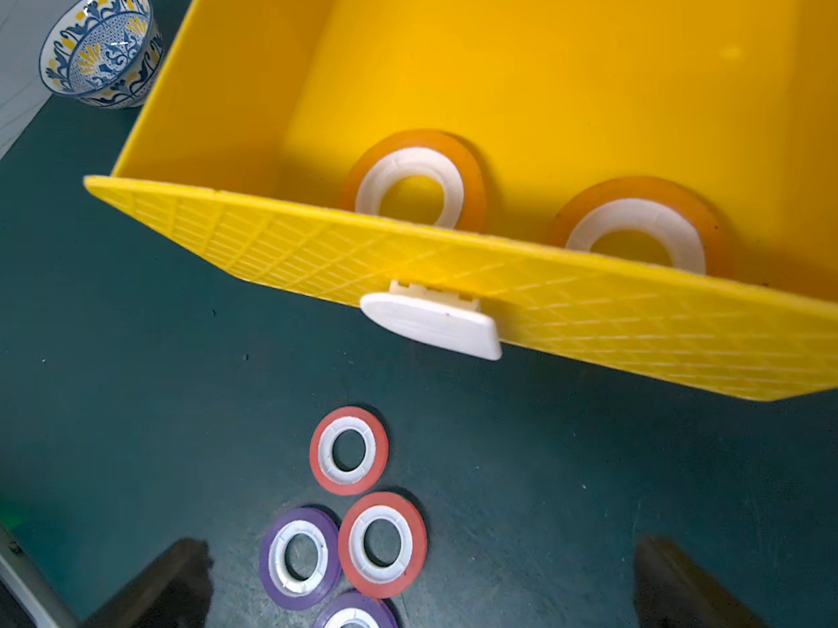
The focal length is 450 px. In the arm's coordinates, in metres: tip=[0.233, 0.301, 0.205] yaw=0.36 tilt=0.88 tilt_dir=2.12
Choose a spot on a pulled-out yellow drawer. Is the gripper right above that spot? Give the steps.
Pulled-out yellow drawer: pixel (589, 311)
Spot straight below the gripper: (478, 536)
Error right in the picture ~ 0.048 m
Error up in the picture ~ 0.061 m
Picture right, in the arm's axes = (cos(yaw), sin(yaw)) = (cos(0.36), sin(0.36)) = (0.936, 0.352)
Picture up, in the arm's axes = (-sin(yaw), cos(yaw)) = (-0.352, 0.936)
Move = error right * picture right + error up * picture up = 0.048 * (0.936, 0.352) + 0.061 * (-0.352, 0.936) = (0.023, 0.074) m
Target = tip + move = (0.233, 0.301) + (0.023, 0.074) = (0.256, 0.375) m
Distance to move = sqrt(0.023**2 + 0.074**2) = 0.077 m
Lined up (within 0.02 m)? 0.077 >= 0.02, so no
